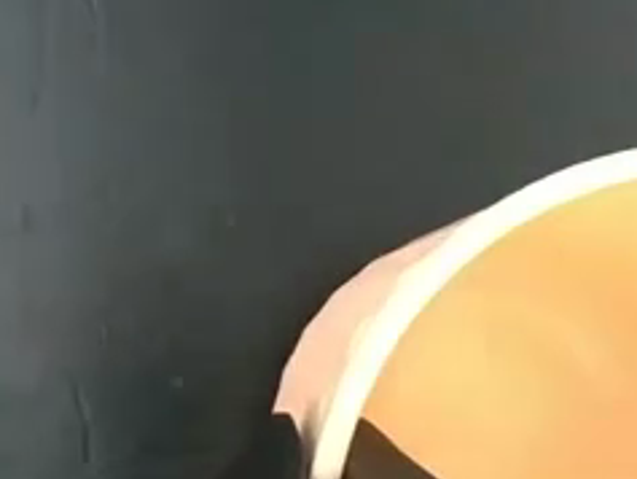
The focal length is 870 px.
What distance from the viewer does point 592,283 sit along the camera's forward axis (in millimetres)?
143

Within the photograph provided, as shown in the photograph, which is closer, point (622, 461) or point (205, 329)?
point (622, 461)

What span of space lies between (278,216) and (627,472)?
8.3cm

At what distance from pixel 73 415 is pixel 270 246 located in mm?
53

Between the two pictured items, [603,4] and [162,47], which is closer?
[162,47]

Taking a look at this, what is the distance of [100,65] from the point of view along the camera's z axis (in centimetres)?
18.2

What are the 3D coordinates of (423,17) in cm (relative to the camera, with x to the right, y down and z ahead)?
(2.2, -4.8, 19.9)

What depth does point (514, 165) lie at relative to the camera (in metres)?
0.198

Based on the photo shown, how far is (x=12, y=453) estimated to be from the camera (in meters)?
0.165

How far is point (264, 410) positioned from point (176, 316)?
27 mm

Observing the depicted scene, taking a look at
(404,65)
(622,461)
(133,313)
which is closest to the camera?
(622,461)

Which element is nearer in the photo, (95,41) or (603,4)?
(95,41)

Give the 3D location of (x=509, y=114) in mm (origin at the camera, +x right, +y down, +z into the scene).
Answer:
(41, -27, 200)

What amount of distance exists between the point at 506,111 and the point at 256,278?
67 mm

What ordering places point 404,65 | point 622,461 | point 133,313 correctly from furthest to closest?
point 404,65 → point 133,313 → point 622,461

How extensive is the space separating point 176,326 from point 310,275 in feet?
0.099

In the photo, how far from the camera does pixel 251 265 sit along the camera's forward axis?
0.182 metres

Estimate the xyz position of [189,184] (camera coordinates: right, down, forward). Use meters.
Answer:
(-0.027, -0.011, 0.182)

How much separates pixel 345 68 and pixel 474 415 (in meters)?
0.081

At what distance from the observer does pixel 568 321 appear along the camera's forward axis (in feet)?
0.492

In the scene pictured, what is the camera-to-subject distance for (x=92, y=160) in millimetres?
179

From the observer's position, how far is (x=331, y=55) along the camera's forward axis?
0.193m

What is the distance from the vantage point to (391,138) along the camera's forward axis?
193 mm
